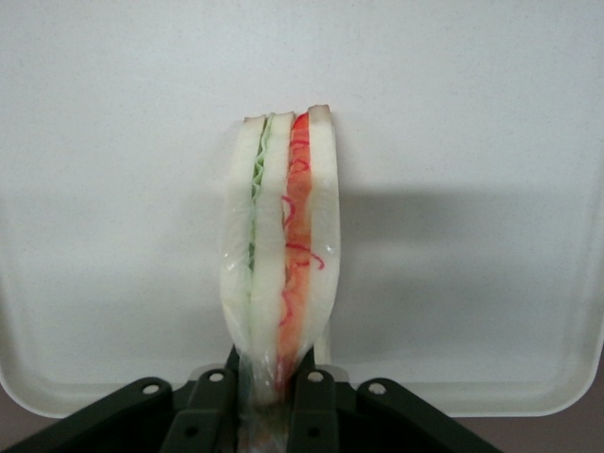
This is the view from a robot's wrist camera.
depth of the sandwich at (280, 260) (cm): 13.4
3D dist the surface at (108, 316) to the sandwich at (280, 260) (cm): 15.9
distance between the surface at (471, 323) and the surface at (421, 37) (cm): 16.9
